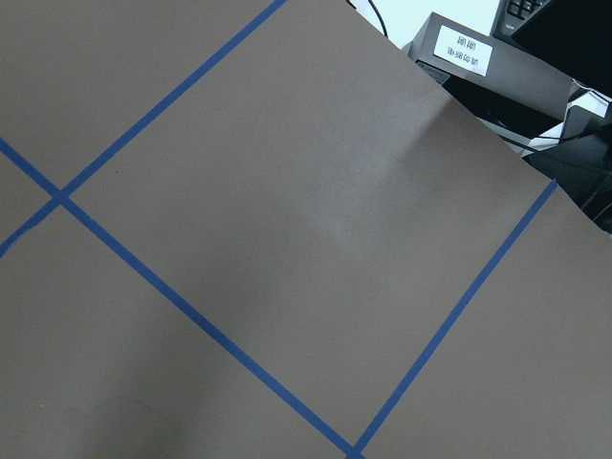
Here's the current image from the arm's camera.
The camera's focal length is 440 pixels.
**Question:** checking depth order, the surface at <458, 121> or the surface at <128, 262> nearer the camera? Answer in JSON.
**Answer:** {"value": "surface at <128, 262>"}

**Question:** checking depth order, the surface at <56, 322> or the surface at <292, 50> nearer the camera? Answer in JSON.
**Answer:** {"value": "surface at <56, 322>"}

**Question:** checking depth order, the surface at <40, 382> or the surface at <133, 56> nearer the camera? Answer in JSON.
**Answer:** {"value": "surface at <40, 382>"}

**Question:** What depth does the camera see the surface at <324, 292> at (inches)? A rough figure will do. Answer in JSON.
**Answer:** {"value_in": 19}

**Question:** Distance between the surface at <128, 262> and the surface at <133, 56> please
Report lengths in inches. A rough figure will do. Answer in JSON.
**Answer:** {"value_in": 9}

